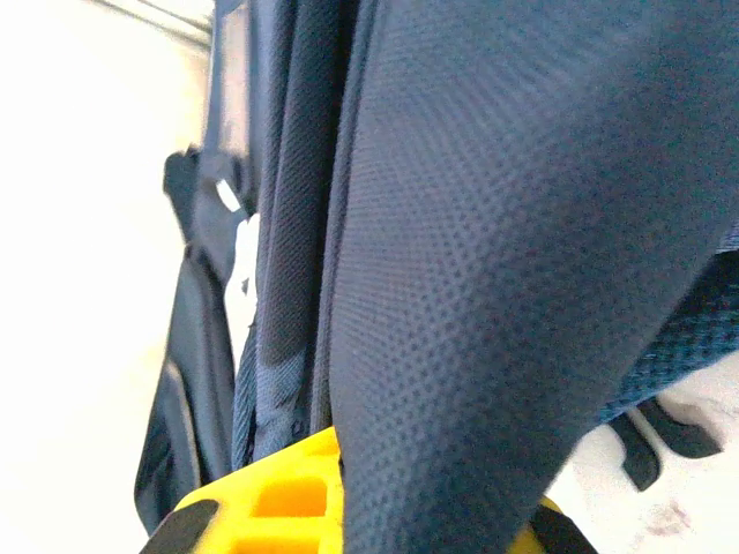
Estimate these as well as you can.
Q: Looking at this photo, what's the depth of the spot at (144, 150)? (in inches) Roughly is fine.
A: ~21 in
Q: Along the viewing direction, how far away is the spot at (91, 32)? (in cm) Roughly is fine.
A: ~51 cm
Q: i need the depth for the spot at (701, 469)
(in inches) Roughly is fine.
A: ~5 in
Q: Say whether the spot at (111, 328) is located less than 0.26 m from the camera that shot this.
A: no
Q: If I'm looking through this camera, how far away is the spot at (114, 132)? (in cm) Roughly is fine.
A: ~52 cm
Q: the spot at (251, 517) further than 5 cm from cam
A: yes
